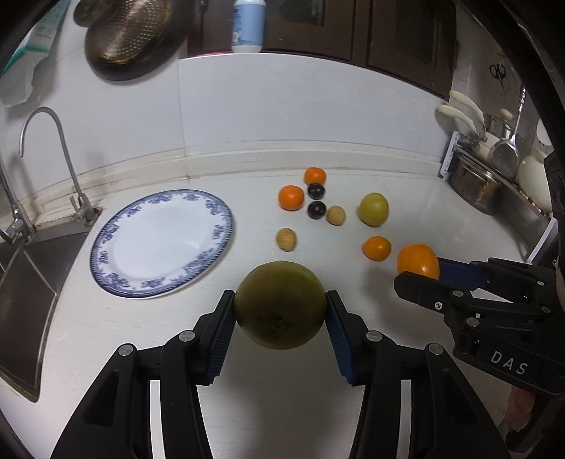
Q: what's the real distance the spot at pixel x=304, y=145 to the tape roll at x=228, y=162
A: This image doesn't seem to have a tape roll in it.
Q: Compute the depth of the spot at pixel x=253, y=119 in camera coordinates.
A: 0.375 metres
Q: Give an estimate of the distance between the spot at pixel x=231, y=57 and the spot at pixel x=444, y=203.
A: 0.556 metres
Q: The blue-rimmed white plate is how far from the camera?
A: 0.197 metres
